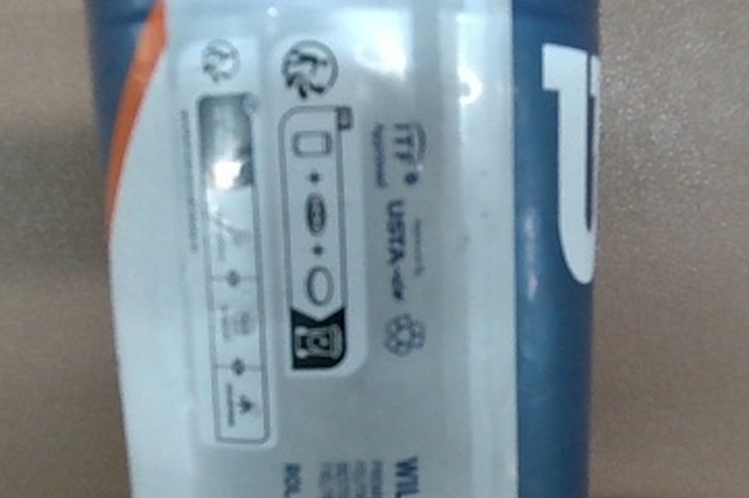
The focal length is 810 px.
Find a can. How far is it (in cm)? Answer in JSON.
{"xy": [345, 65], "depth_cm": 8.6}
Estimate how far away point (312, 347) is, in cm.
9.1
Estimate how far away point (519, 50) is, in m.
0.091
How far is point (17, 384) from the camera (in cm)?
16.9
